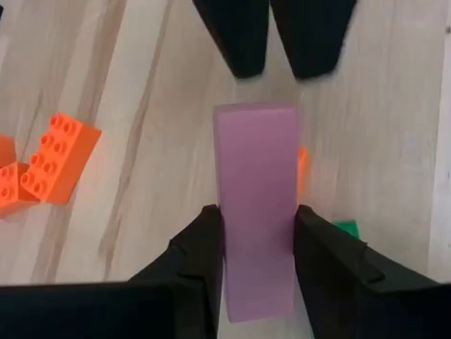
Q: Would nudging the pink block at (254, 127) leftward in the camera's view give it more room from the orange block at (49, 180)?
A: no
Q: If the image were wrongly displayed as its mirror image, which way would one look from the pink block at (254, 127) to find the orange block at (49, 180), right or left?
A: right
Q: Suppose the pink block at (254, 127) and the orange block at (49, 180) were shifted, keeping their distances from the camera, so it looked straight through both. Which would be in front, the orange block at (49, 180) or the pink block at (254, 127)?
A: the pink block
